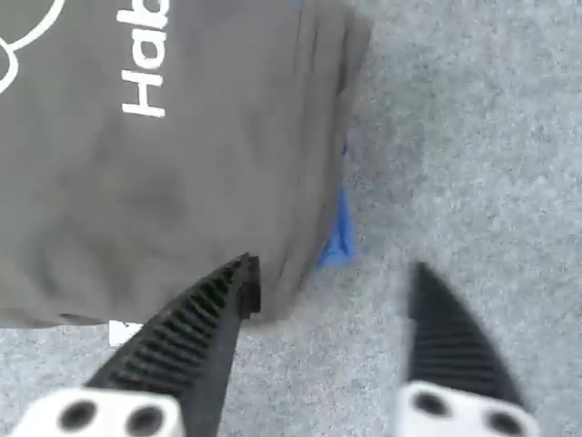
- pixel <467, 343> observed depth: 95 mm.
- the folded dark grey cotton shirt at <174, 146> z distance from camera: 204 mm.
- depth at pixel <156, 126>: 204 mm.
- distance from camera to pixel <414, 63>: 240 mm.
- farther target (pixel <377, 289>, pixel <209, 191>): Pixel <377, 289>.
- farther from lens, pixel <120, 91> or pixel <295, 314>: Pixel <295, 314>.
